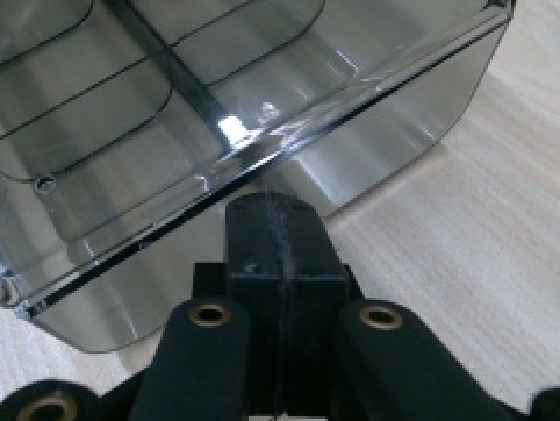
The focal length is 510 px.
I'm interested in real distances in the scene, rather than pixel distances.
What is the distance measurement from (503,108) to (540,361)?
0.249 ft

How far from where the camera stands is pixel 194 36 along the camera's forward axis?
0.178 m

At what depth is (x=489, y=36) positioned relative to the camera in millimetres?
120

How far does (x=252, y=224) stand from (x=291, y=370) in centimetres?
2.5

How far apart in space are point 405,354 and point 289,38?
13.9cm

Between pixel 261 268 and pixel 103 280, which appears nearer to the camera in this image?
pixel 261 268

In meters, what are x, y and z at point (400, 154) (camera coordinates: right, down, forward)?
(0.033, -0.016, 0.145)

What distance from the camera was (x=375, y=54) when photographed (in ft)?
0.570

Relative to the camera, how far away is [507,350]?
0.130 meters

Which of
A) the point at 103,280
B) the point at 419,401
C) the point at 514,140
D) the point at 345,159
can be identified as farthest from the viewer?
the point at 514,140

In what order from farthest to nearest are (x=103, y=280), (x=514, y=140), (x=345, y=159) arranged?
(x=514, y=140) → (x=345, y=159) → (x=103, y=280)

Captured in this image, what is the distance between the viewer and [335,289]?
0.246 feet

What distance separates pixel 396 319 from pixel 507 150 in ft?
0.340

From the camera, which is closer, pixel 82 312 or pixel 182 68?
pixel 82 312

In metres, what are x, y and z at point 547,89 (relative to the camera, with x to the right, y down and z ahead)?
(0.082, -0.038, 0.166)

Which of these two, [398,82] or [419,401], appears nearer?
[419,401]

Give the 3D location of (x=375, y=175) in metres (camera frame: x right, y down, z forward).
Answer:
(0.026, -0.010, 0.146)

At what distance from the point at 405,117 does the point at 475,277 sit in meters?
0.046

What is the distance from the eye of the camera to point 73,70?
0.169 m

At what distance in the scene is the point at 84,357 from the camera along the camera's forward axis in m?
0.128

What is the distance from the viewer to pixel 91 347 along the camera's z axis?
0.102 metres

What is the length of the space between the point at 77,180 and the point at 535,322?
128mm

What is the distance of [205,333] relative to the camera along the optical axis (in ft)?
0.214
